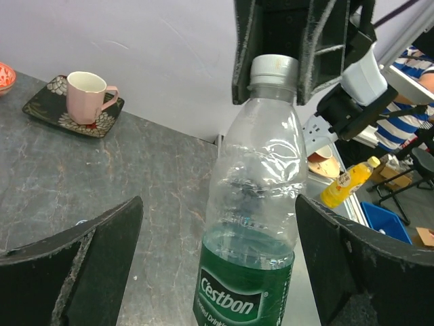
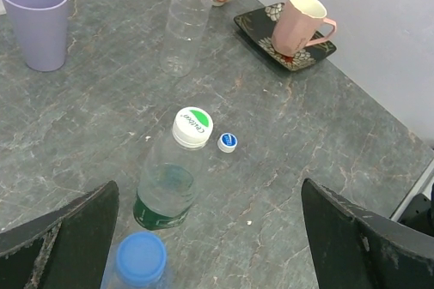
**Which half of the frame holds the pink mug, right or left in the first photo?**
left

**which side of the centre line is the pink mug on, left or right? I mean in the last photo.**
right

